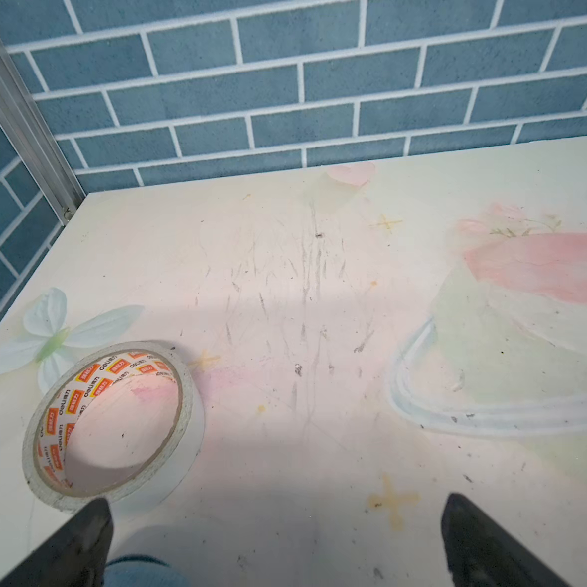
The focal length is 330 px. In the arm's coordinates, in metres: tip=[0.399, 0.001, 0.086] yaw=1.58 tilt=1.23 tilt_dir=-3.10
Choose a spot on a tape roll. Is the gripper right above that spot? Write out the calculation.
Tape roll: pixel (136, 358)
Going straight down, the gripper lands at: (289, 566)
Error right in the image ~ -0.094 m
Error up in the image ~ 0.105 m
Image right, in the arm's axes = (cos(yaw), sin(yaw)) = (cos(1.58), sin(1.58)) = (-0.009, 1.000)
Image up, in the arm's axes = (-sin(yaw), cos(yaw)) = (-1.000, -0.009)
Move = error right * image right + error up * image up = -0.094 * (-0.009, 1.000) + 0.105 * (-1.000, -0.009) = (-0.104, -0.095) m
New position = tip + move = (0.399, 0.001) + (-0.104, -0.095) = (0.295, -0.094) m
Length of the move = sqrt((-0.104)**2 + (-0.095)**2) = 0.141 m
Lined up (within 0.02 m)? 0.141 >= 0.02, so no
